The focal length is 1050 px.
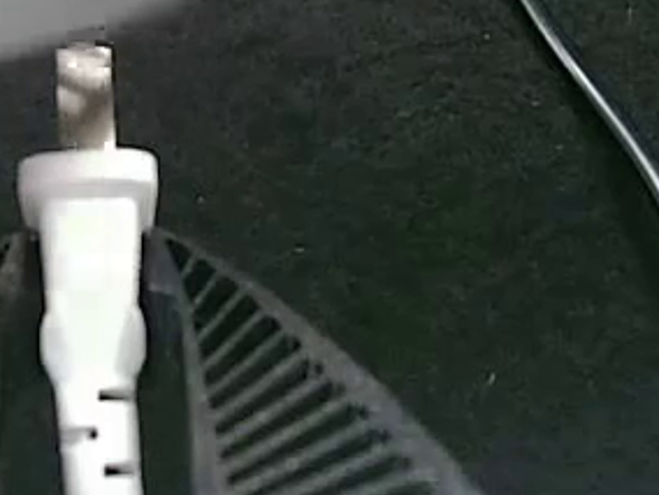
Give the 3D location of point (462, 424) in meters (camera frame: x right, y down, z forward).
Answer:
(0.022, 0.030, 0.192)

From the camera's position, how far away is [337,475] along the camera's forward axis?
9.5cm

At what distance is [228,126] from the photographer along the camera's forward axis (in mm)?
201

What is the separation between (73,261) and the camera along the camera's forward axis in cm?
11.9

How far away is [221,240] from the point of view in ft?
0.637

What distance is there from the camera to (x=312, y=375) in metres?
0.105

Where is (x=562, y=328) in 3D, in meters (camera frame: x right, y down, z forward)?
(0.041, 0.014, 0.200)

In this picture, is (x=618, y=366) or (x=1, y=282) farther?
(x=618, y=366)

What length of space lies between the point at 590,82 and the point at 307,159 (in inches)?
2.30

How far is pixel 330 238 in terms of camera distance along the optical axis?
198 millimetres

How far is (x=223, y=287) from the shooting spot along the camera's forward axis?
0.118m

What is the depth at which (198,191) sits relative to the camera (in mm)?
196

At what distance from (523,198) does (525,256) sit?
0.011 m

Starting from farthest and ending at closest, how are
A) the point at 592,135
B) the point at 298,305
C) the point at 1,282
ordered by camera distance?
the point at 592,135 > the point at 298,305 > the point at 1,282

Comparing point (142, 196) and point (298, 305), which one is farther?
point (298, 305)

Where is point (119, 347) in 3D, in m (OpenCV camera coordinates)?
(-0.024, 0.011, 0.119)

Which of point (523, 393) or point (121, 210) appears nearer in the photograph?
point (121, 210)

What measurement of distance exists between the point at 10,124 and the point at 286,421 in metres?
0.116

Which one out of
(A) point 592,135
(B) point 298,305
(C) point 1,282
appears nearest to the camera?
(C) point 1,282

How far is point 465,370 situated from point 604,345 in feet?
0.085

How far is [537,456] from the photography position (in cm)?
19.2

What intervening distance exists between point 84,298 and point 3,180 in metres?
0.081
